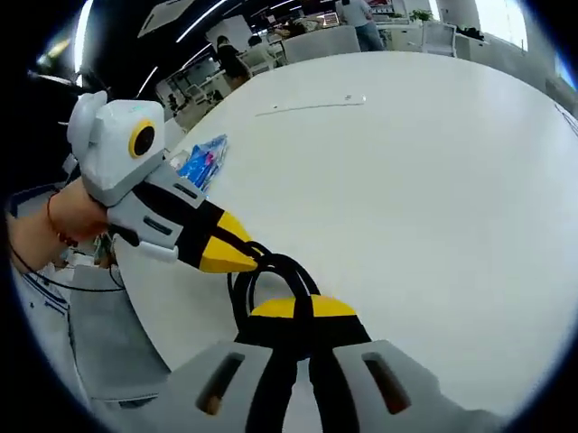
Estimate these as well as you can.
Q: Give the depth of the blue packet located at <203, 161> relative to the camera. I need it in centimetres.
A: Looks like 38 centimetres.
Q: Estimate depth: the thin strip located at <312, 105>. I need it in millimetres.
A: The depth is 390 millimetres.
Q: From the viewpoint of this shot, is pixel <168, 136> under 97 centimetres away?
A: No.
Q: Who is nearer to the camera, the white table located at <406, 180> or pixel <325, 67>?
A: The closer one is the white table located at <406, 180>.
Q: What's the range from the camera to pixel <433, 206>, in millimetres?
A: 172 millimetres or so.
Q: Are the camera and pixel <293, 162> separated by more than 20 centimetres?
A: Yes.
